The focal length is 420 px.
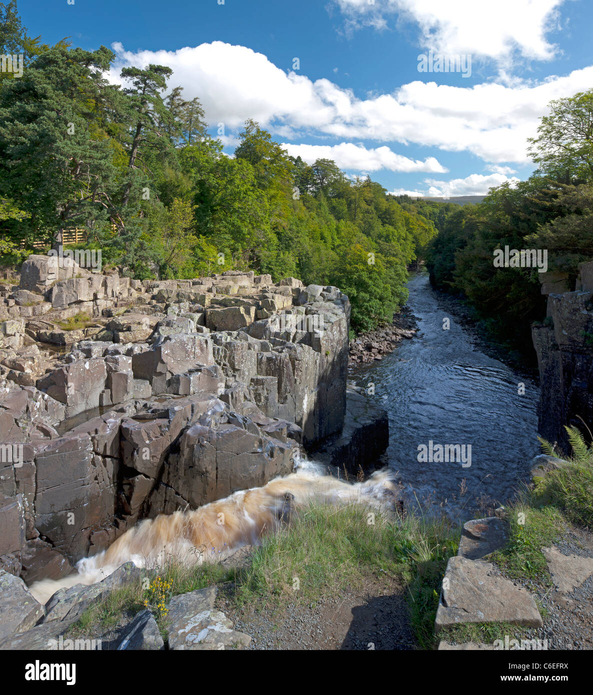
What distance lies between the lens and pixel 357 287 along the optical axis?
126ft

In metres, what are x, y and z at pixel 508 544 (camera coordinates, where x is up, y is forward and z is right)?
(-2.32, 4.95, 2.50)

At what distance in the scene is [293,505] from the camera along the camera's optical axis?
9.16 metres

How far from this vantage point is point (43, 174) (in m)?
23.7

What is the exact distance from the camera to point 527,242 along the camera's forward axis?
24.9 meters

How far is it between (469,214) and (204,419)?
58497 mm

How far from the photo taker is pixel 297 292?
22.7 m

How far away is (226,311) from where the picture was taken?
16.8 meters

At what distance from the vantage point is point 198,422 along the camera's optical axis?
10023mm

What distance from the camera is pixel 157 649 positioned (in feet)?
13.2

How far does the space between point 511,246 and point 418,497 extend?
21.0 metres

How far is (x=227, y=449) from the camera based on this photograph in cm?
1002

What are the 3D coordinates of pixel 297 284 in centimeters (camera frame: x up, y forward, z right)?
(415, 2753, 7)

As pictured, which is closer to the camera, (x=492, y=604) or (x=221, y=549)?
(x=492, y=604)

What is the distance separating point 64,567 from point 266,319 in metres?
10.0

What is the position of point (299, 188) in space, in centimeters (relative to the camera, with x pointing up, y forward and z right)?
(3016, 7950, 57)

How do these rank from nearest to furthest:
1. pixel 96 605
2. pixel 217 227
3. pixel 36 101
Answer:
pixel 96 605 → pixel 36 101 → pixel 217 227

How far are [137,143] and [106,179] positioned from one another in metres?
5.99

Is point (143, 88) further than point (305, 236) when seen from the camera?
No

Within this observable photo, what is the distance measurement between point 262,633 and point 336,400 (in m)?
12.9

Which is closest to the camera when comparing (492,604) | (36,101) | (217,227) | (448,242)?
(492,604)

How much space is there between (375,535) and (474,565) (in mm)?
1783

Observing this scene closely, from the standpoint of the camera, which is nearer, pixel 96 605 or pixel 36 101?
pixel 96 605
